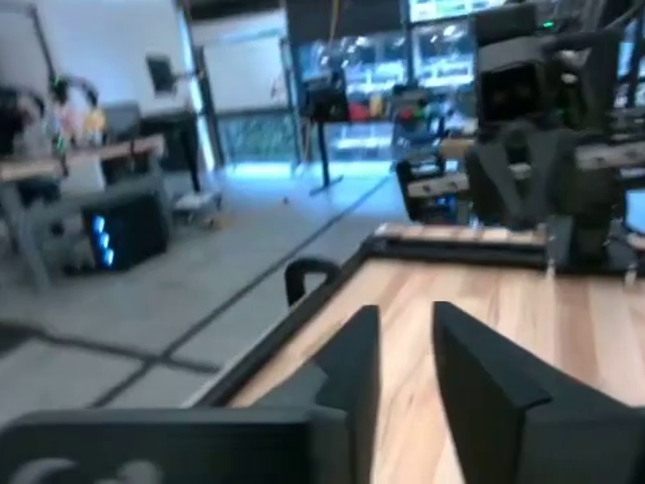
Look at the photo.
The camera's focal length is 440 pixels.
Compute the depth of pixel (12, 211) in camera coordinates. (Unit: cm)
281.9 centimeters
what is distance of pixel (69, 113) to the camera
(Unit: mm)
3087 millimeters
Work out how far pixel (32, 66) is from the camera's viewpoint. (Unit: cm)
357.1 centimeters
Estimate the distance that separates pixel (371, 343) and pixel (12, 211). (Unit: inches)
131.0 inches
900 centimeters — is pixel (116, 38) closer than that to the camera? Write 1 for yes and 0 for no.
1
